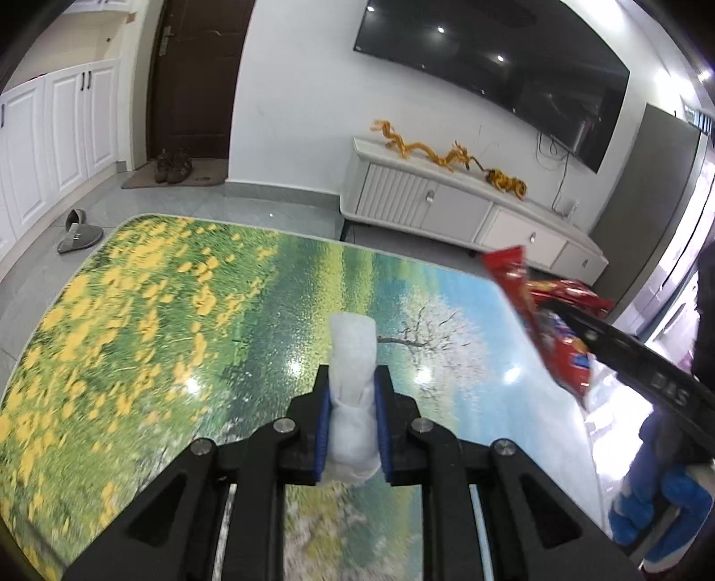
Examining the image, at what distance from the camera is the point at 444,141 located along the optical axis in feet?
3.666

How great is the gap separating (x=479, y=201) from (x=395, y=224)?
395mm

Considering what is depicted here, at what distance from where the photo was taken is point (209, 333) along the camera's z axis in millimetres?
191

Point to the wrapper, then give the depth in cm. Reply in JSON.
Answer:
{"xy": [514, 286], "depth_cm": 13.8}

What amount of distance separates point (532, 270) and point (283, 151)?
160.7 cm

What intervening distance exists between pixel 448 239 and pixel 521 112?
0.803m

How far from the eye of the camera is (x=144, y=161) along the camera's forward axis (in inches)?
57.20

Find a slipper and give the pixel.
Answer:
(78, 235)

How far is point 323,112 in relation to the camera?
1.024 metres

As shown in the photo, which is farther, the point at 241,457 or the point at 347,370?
the point at 347,370

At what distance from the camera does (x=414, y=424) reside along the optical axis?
78 mm

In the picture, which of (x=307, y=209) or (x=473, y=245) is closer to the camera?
(x=473, y=245)

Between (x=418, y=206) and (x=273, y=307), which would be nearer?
(x=273, y=307)

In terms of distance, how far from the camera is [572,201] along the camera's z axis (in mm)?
1303

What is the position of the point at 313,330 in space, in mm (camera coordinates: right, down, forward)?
(-33, 24, 218)

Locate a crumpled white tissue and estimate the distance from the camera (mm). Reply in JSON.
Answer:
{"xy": [352, 335], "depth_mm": 110}

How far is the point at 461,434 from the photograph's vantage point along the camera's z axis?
178 millimetres

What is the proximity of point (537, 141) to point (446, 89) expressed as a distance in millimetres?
610

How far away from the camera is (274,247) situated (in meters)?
0.283

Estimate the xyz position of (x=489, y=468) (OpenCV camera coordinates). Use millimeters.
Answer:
(39, 48, 61)

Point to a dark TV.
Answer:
(514, 67)
